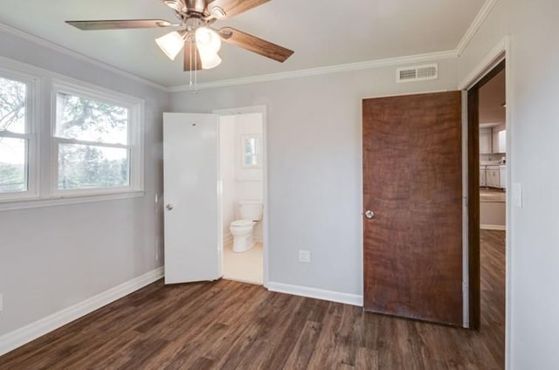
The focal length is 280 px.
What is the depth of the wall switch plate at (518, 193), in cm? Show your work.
Opposite edges: (517, 182), (518, 207)
True size ≈ 12.9 cm
Apparent size = √((518 - 517)² + (207 - 182)²) = 25 px
Distance from the camera = focal length · true size / apparent size = 280 · 12.9 / 25 = 144.5 cm
